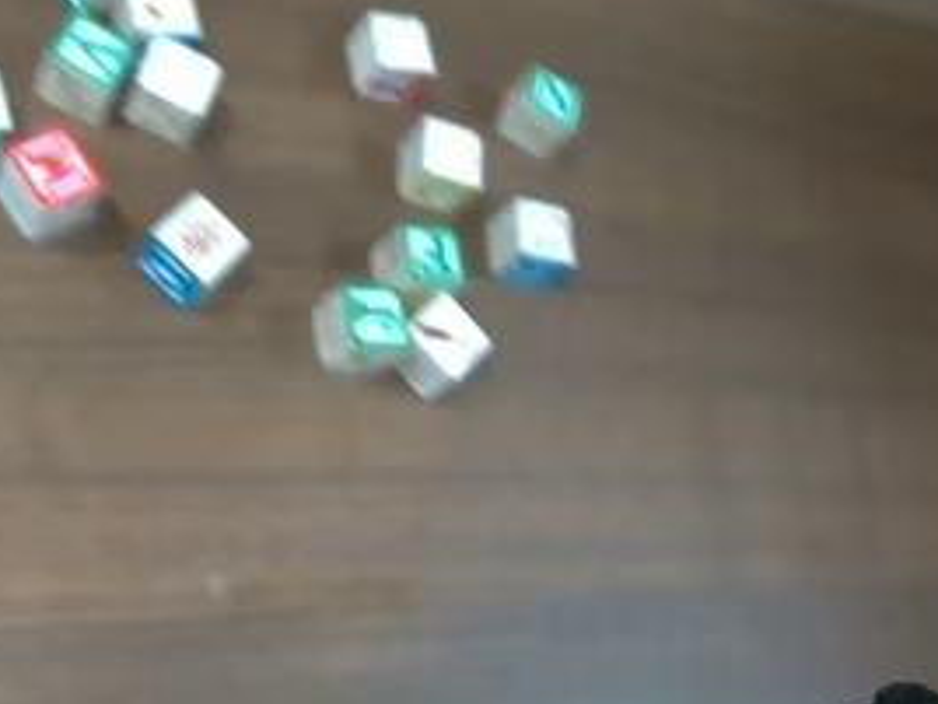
How wide should I open the fingers to get around the blue-faced cube at (197, 246)? Reply in plain English.

Around 4.1 centimetres across.

How far from the camera would you say the blue-faced cube at (197, 246) is? Reply in plain English.

46.3 centimetres from the camera.

